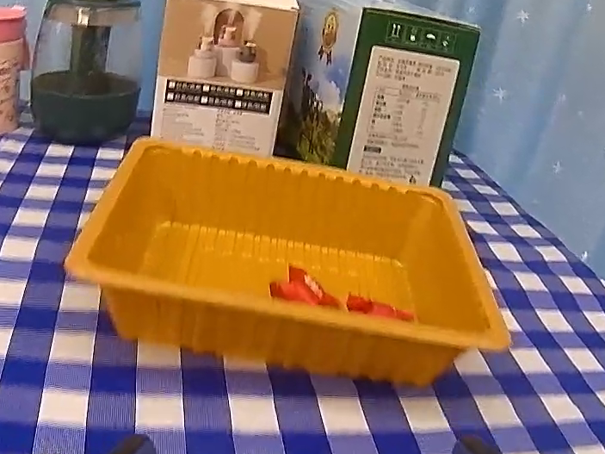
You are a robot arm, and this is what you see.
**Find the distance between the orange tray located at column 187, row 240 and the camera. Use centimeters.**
52.3 cm

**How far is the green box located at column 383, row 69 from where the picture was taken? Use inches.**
22.5 in

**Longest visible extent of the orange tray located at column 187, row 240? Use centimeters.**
27.3 cm

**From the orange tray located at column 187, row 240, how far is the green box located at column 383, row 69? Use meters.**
0.241 m

